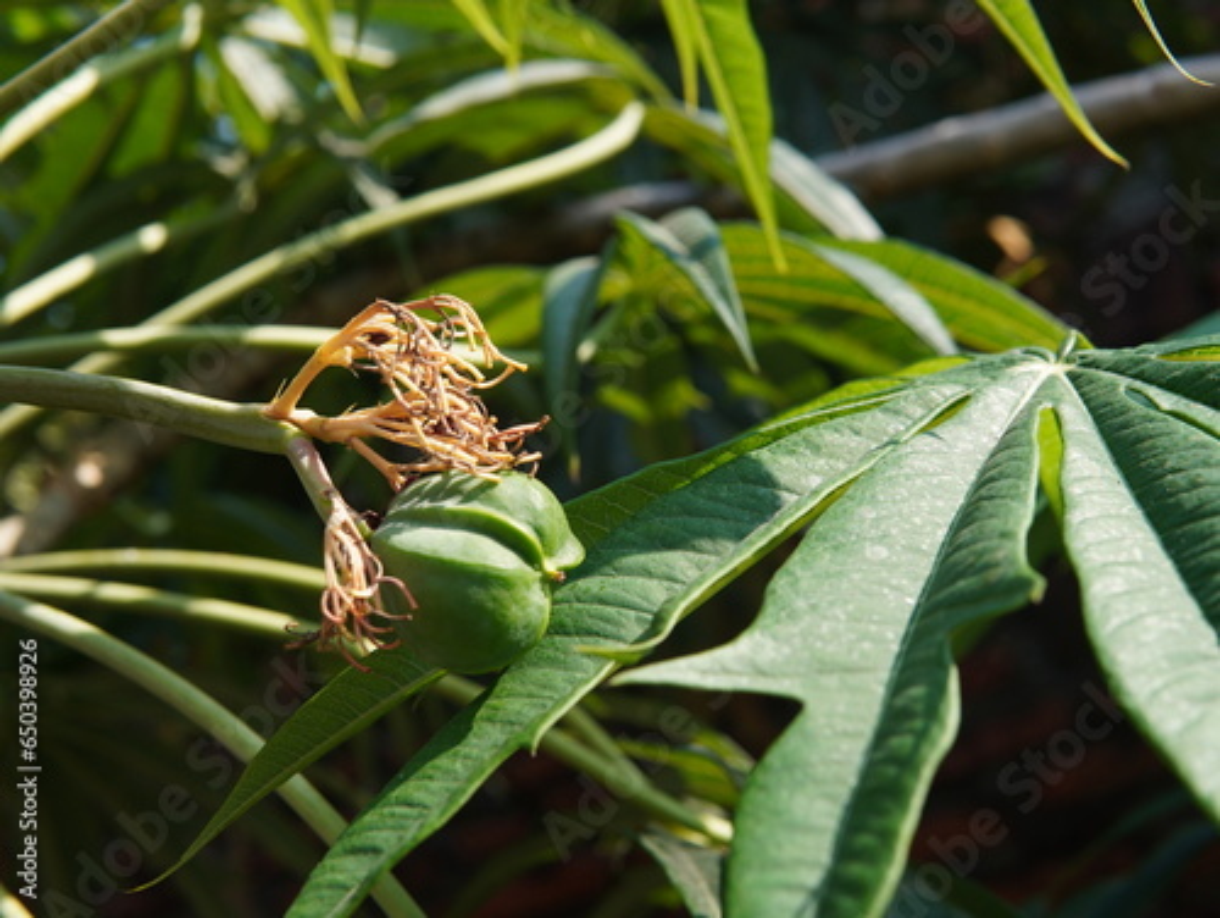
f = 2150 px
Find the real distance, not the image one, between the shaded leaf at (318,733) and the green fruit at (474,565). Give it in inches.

approx. 1.5 in

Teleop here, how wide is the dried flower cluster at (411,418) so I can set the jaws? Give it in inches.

approx. 1.6 in

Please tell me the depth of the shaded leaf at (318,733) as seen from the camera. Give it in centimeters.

approx. 31.6 cm

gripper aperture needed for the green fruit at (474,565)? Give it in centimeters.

approx. 2.9 cm

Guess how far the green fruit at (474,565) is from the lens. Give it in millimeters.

approx. 304 mm

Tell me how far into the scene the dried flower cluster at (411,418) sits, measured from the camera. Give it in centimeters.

approx. 32.0 cm

